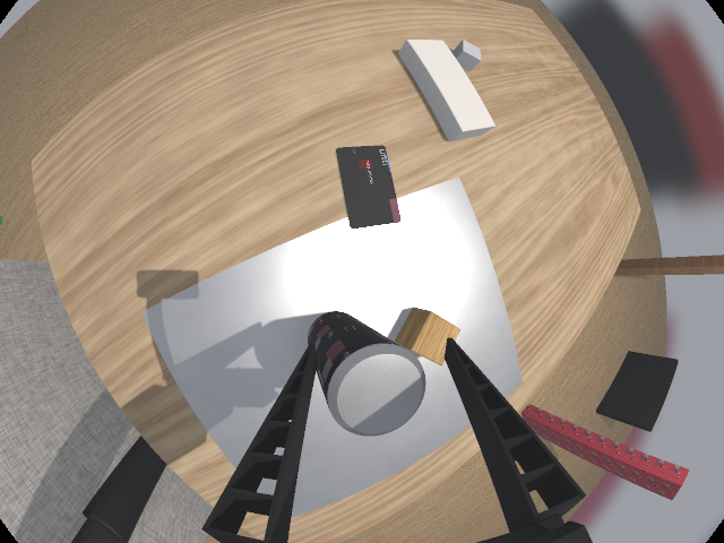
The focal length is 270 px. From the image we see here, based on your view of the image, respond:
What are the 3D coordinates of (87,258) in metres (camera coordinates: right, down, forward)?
(-0.289, -0.014, 0.183)

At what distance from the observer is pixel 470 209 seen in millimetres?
298

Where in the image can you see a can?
(365,376)

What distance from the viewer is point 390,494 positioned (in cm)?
26.9

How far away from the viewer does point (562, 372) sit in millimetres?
1454

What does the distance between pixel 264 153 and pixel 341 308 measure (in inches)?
6.67

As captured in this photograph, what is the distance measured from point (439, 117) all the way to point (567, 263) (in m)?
0.30

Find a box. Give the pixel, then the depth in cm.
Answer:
[446,88], 26.1 cm

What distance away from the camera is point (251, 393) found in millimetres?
231

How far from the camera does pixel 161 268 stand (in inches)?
8.28

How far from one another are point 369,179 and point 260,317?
170 mm

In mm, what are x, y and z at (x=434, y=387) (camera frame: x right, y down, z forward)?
(83, 131, 283)

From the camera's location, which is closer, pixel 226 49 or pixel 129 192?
pixel 129 192

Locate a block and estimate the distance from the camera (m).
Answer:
(427,334), 0.236 m

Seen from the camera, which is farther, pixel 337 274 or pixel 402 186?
pixel 402 186

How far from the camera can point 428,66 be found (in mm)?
256

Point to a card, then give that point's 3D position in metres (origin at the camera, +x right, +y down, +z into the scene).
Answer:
(368, 186), at (0.006, -0.085, 0.264)

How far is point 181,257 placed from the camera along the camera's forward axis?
0.22 metres

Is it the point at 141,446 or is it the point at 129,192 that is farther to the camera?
the point at 141,446

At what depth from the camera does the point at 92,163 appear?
18.1 centimetres

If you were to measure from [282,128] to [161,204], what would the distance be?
0.14 meters
